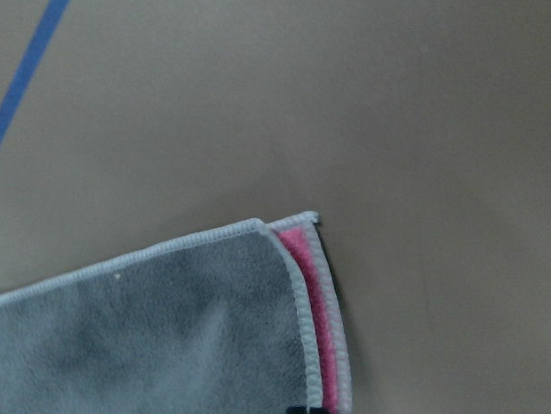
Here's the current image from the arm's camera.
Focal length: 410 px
camera to the surface at <243, 290> distance pls
Reply in plain English.
From where the picture was taken, the surface at <243, 290> is about 0.192 m away.
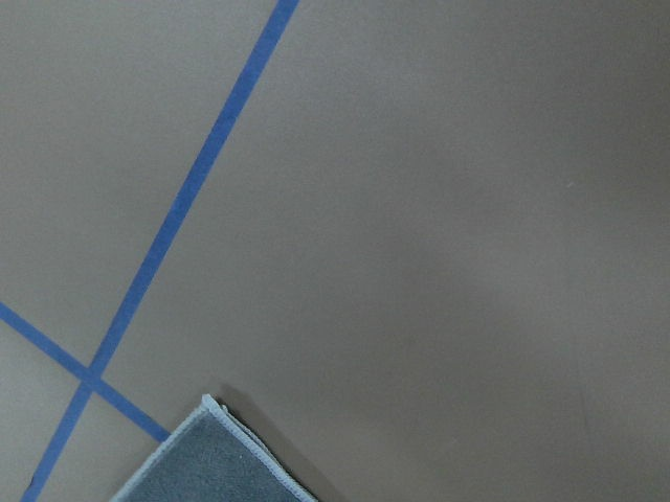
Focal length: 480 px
camera to the surface at <198, 240> distance pls
Reply in plain English.
From where the picture was taken, the surface at <198, 240> is about 0.273 m away.
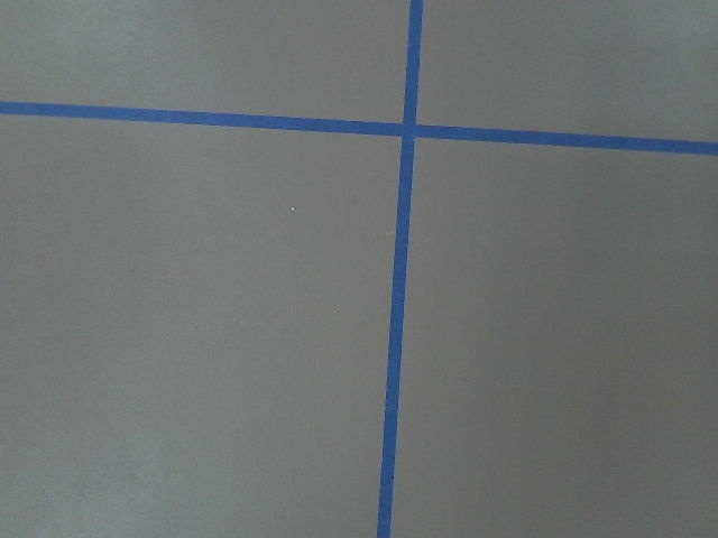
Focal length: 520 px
camera to the surface at <459, 283> distance pls
Reply in plain English.
From where the picture was taken, the surface at <459, 283> is about 0.402 m away.
